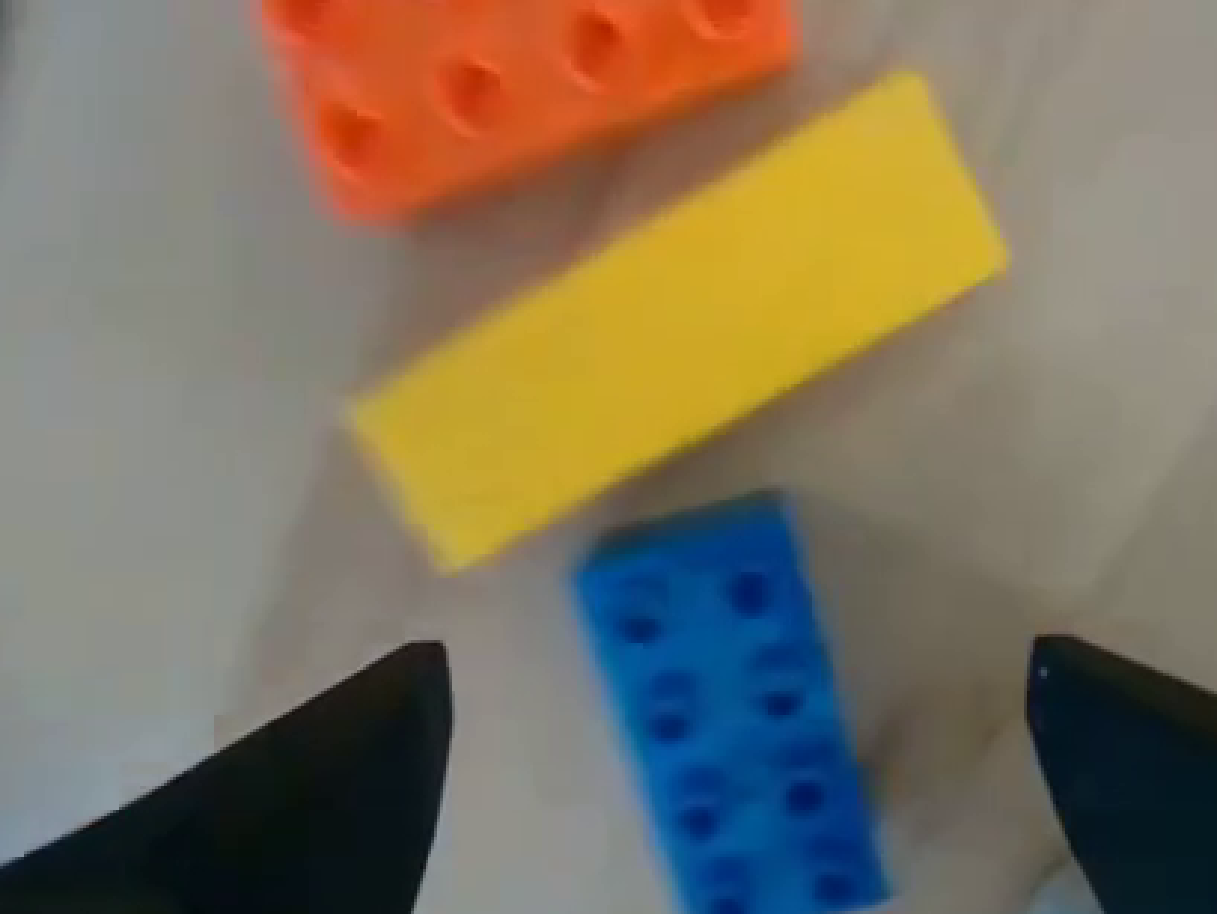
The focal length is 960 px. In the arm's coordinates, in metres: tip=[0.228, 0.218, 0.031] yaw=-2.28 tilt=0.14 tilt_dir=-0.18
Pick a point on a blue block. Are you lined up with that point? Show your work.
Blue block: at (691, 582)
Going straight down, the gripper lands at: (728, 639)
Gap right in the image ≈ -0.005 m
Gap up in the image ≈ 0.007 m
Image right, in the arm's axes = (cos(yaw), sin(yaw)) = (cos(-2.28), sin(-2.28)) = (-0.651, -0.759)
Image up, in the arm's axes = (-sin(yaw), cos(yaw)) = (0.759, -0.651)
Move = gap right × image right + gap up × image up = -0.005 × (-0.651, -0.759) + 0.007 × (0.759, -0.651) = (0.009, -0.001) m
Target = tip + move = (0.228, 0.218) + (0.009, -0.001) = (0.237, 0.217) m
Length of the move = √(0.009² + (-0.001)²) = 0.009 m
Lined up (within 0.02 m)? 0.009 < 0.02, so yes
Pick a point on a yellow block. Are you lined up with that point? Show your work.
Yellow block: at (837, 236)
Going straight down, the gripper lands at: (728, 639)
Gap right in the image ≈ 0.011 m
Gap up in the image ≈ 0.050 m
Image right, in the arm's axes = (cos(yaw), sin(yaw)) = (cos(-2.28), sin(-2.28)) = (-0.651, -0.759)
Image up, in the arm's axes = (-sin(yaw), cos(yaw)) = (0.759, -0.651)
Move = gap right × image right + gap up × image up = 0.011 × (-0.651, -0.759) + 0.050 × (0.759, -0.651) = (0.031, -0.041) m
Target = tip + move = (0.228, 0.218) + (0.031, -0.041) = (0.259, 0.177) m
Length of the move = √(0.031² + (-0.041)²) = 0.051 m
Lined up (within 0.02 m)? 0.051 ≥ 0.02, so no
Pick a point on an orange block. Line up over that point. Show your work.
Orange block: at (453, 90)
Going straight down, the gripper lands at: (728, 639)
Gap right in the image ≈ -0.033 m
Gap up in the image ≈ 0.066 m
Image right, in the arm's axes = (cos(yaw), sin(yaw)) = (cos(-2.28), sin(-2.28)) = (-0.651, -0.759)
Image up, in the arm's axes = (-sin(yaw), cos(yaw)) = (0.759, -0.651)
Move = gap right × image right + gap up × image up = -0.033 × (-0.651, -0.759) + 0.066 × (0.759, -0.651) = (0.072, -0.018) m
Target = tip + move = (0.228, 0.218) + (0.072, -0.018) = (0.300, 0.200) m
Length of the move = √(0.072² + (-0.018)²) = 0.074 m
Lined up before moving (within 0.02 m)? 0.074 ≥ 0.02, so no
